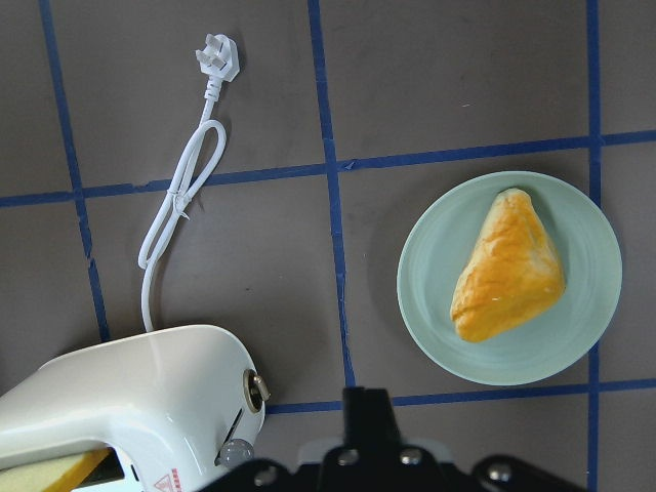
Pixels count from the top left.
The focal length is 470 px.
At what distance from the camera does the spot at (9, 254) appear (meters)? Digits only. 0.471
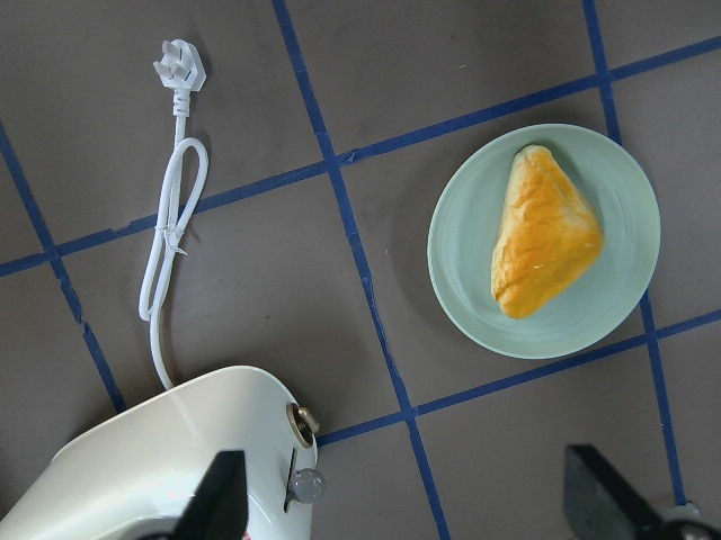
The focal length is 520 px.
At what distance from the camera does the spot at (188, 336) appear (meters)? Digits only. 0.458
